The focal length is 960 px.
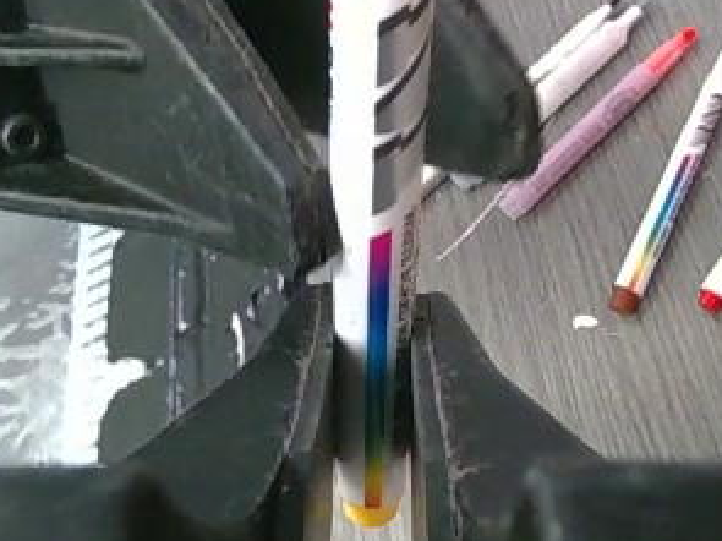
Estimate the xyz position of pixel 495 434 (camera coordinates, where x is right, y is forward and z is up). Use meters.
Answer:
(0.012, 0.089, -0.015)

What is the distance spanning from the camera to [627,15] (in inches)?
15.53

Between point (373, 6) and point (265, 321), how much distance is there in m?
0.352

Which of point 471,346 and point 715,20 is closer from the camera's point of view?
point 471,346

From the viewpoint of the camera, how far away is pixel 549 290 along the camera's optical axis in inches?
14.31

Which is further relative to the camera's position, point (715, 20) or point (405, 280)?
point (715, 20)

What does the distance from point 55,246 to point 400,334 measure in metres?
0.452

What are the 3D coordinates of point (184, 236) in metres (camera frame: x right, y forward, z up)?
(-0.023, 0.126, 0.005)

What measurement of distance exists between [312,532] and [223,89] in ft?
0.160

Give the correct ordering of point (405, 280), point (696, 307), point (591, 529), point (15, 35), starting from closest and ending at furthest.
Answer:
point (591, 529) → point (405, 280) → point (15, 35) → point (696, 307)

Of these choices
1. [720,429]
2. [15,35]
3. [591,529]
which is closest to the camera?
[591,529]

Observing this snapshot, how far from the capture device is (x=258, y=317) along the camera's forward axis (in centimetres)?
43.6

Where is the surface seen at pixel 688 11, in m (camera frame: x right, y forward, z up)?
(0.136, 0.386, 0.107)

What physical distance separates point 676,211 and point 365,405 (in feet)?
0.832

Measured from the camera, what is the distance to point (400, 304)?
114 mm

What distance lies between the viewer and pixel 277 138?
0.349ft

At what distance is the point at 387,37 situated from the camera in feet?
0.290

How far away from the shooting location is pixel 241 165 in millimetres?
109

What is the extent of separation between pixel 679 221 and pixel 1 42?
265 millimetres

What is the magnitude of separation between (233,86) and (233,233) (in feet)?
0.059

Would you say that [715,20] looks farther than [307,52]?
Yes

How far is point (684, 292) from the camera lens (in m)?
0.335

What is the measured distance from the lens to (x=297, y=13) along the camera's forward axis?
0.160 m
